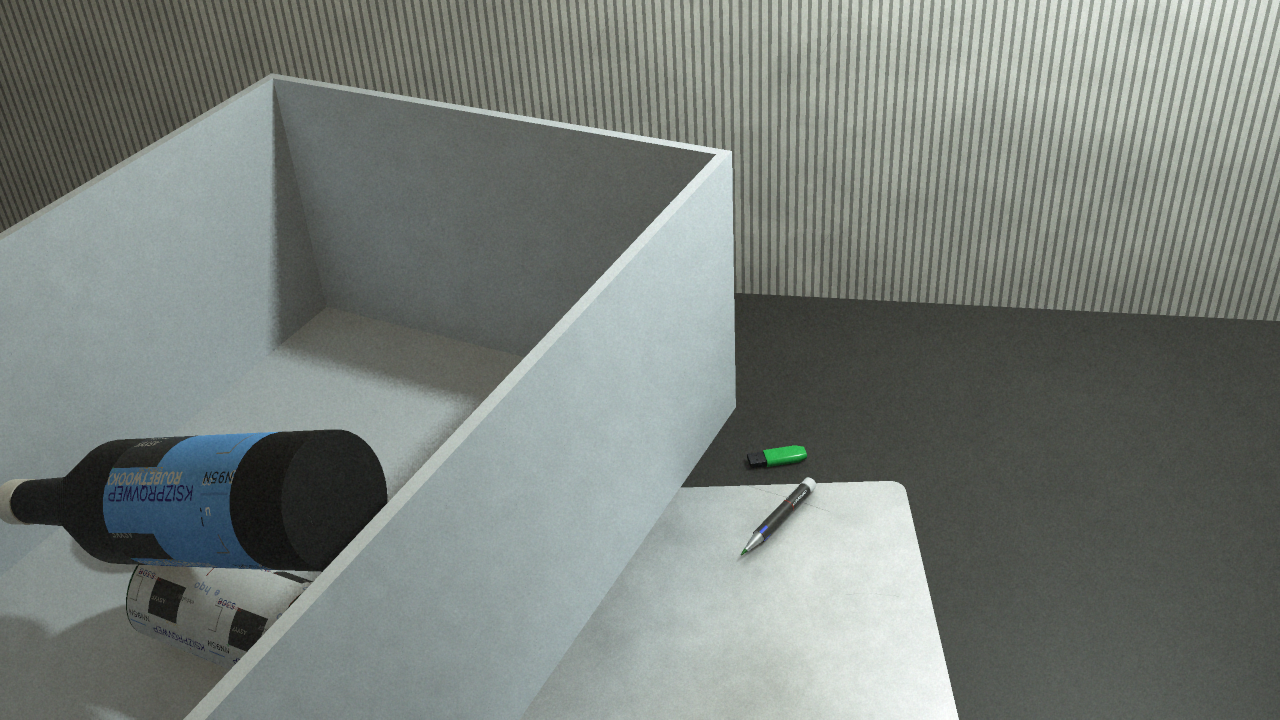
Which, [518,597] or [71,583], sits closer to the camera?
[518,597]

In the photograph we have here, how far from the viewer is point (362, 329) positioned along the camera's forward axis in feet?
3.672

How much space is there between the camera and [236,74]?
1.201 metres

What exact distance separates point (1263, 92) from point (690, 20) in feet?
1.532

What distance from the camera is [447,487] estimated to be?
0.634 metres

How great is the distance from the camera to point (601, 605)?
0.843 metres

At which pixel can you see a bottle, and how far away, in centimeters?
(212, 499), 68.9 centimeters

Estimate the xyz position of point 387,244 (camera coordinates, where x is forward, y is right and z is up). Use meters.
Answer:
(1.072, -0.209, 0.096)

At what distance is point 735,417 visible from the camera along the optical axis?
99.6cm

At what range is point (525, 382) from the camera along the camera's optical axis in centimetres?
68.4

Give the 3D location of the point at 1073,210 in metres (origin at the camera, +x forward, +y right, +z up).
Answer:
(1.129, 0.379, 0.131)

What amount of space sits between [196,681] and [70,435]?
22.7cm

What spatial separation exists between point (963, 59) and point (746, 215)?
23.9cm

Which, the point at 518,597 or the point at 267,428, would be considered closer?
the point at 518,597

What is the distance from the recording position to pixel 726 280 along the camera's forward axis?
3.034 feet

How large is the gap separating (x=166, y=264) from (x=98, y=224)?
0.074 metres

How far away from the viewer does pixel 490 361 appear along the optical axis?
1070 millimetres

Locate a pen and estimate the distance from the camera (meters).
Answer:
[780,514], 0.890 meters

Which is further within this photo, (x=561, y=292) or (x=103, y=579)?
(x=561, y=292)
